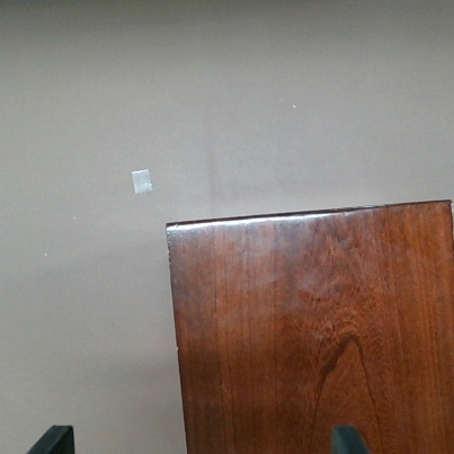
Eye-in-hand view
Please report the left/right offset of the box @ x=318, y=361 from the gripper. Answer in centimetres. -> 8.8 cm right
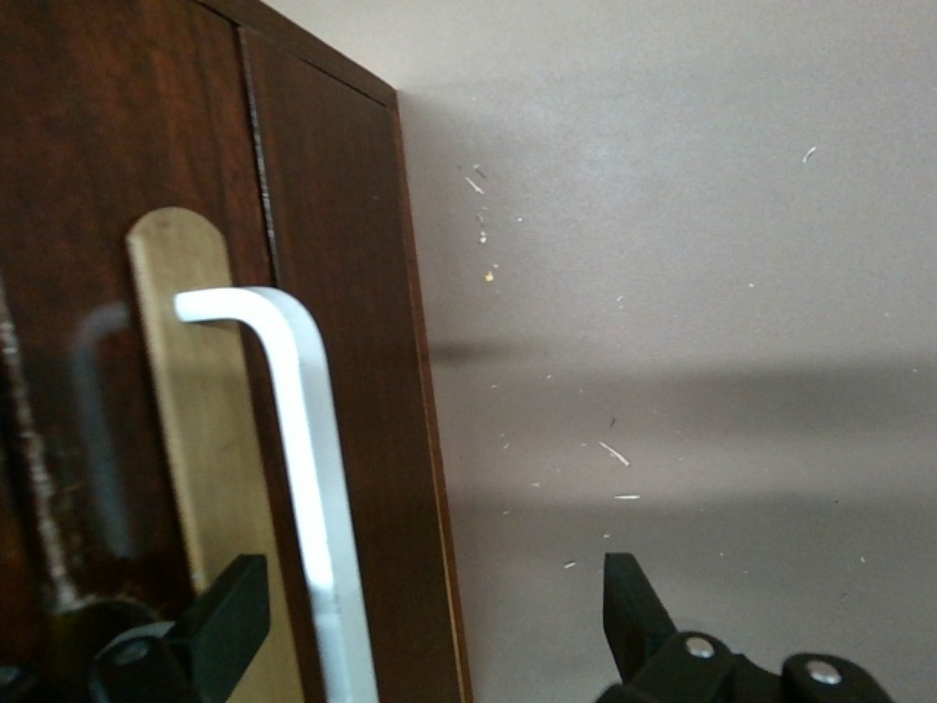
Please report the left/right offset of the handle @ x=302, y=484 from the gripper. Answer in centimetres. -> 3.0 cm left
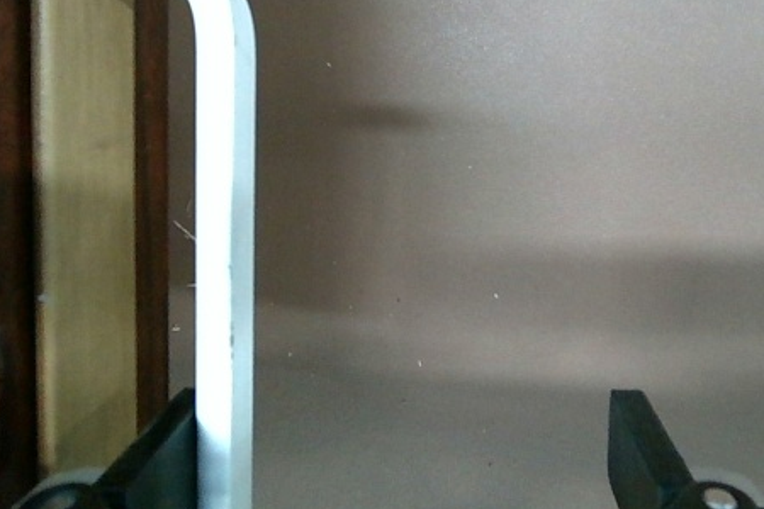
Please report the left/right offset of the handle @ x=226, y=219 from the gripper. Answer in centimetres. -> 3.4 cm left
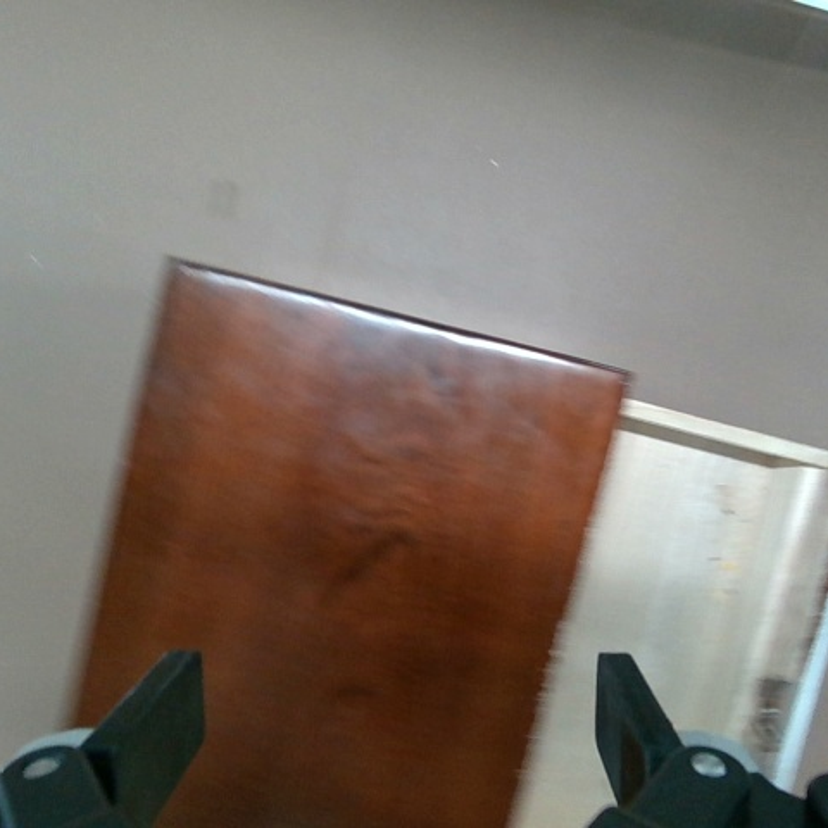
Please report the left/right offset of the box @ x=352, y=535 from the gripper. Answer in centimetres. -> 3.9 cm left
